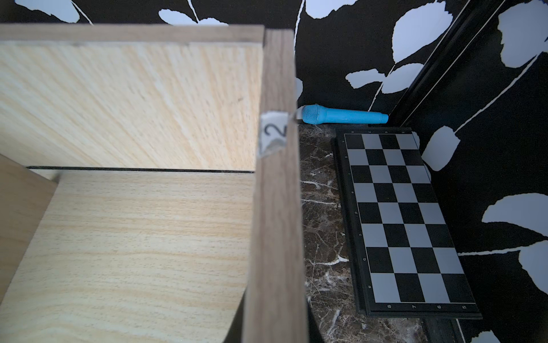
Let's figure out how wide the chequered board is.
~0.180 meters.
Q: distance between the blue toy microphone seen at (340,115) and the chequered board seen at (400,213)?
~0.259 meters.
Okay, the blue toy microphone versus the chequered board: which one's closer to the camera?
The chequered board.
